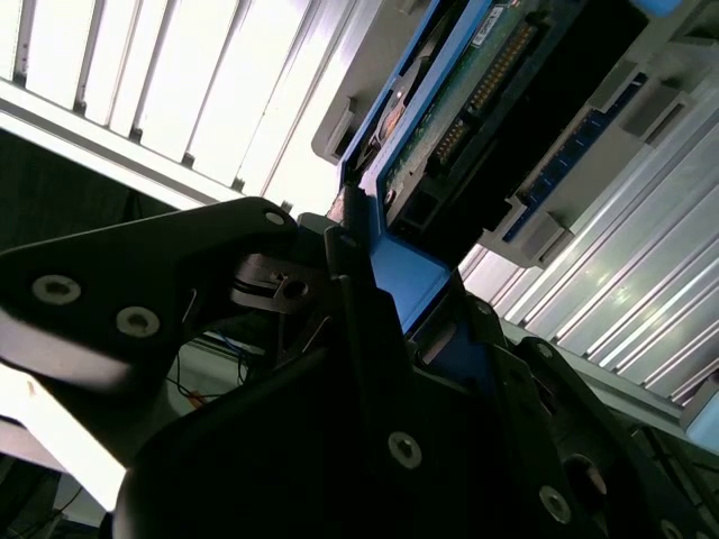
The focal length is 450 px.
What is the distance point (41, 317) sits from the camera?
6.4 cm

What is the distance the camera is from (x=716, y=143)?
12.56 inches

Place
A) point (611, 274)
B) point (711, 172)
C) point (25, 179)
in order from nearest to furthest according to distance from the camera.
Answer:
1. point (711, 172)
2. point (611, 274)
3. point (25, 179)

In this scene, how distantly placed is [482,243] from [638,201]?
4.89 inches

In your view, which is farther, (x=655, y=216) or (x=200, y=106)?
(x=655, y=216)

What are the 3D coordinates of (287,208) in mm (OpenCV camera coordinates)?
(-56, -46, 350)

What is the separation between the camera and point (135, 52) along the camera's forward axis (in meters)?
0.291

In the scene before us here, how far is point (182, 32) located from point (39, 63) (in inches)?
4.01

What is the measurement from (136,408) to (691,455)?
6.946ft

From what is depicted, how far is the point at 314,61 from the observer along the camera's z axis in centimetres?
29.4

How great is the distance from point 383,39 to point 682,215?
0.889 ft

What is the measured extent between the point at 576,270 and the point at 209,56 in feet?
1.080

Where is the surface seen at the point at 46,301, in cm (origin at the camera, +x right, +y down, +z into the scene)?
(-4.7, 0.5, 6.6)

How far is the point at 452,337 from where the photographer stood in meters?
0.118

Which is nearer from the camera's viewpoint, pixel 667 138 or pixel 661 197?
pixel 667 138

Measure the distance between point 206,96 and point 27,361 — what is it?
279 millimetres

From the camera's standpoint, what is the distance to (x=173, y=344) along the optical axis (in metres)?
0.072

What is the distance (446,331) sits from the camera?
0.404 ft

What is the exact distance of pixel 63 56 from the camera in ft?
0.961

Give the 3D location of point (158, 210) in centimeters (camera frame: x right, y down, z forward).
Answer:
(-55.6, -15.7, 123.7)

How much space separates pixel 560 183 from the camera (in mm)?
303

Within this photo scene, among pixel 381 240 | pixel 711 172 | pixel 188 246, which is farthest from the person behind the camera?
pixel 711 172

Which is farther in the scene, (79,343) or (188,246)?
(188,246)
